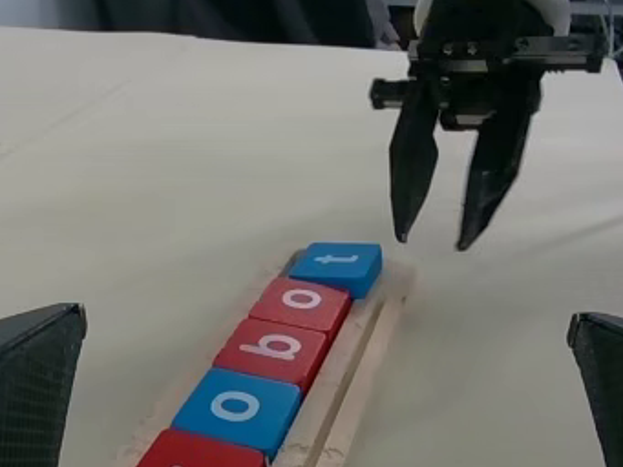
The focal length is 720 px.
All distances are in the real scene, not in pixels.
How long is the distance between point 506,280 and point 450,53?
0.340 ft

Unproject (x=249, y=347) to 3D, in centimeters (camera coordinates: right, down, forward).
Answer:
(-2.1, 3.8, 23.4)

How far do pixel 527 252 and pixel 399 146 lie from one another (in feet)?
0.291

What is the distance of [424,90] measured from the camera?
28.9cm

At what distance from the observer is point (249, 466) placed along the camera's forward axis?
181 mm

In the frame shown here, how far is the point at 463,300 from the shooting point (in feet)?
0.986

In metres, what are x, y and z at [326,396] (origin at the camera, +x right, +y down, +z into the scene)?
(0.004, 0.050, 0.216)

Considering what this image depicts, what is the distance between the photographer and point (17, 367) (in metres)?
0.074

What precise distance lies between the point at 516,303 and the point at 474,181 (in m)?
0.054

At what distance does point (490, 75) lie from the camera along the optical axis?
27.8cm

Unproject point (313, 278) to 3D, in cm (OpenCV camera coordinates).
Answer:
(0.0, 1.7, 27.1)

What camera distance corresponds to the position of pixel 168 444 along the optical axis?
0.623 feet

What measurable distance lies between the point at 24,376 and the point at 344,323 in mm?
186

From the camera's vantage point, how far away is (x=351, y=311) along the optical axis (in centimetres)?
26.4

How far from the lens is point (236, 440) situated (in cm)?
19.0

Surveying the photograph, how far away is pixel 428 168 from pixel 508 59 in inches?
2.28

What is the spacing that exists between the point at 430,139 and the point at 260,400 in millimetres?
142

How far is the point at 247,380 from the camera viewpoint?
21.6 cm
